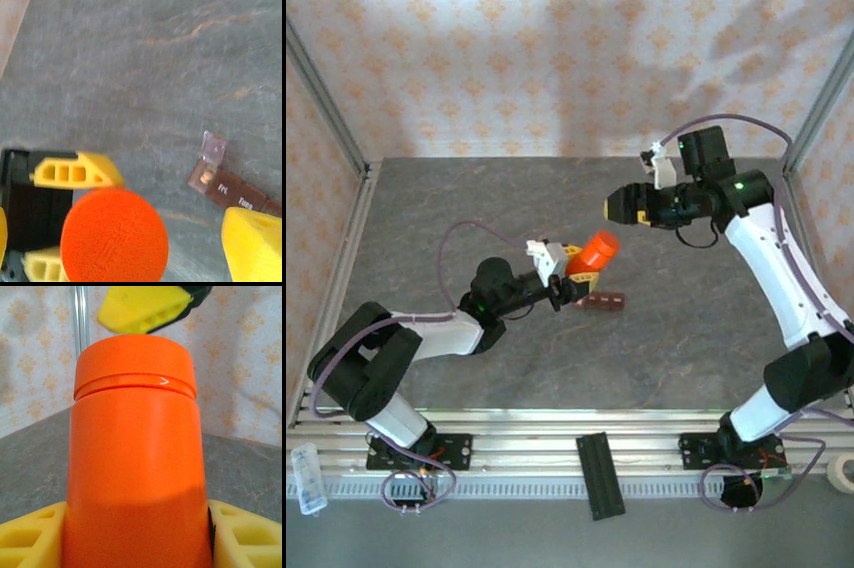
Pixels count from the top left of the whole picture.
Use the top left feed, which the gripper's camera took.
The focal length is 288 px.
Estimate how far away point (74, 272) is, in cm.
12.6
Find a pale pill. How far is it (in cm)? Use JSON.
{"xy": [206, 175], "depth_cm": 34.9}
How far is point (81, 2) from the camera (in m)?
0.570
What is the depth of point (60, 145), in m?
0.536
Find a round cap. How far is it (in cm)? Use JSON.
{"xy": [115, 238], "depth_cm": 13.0}
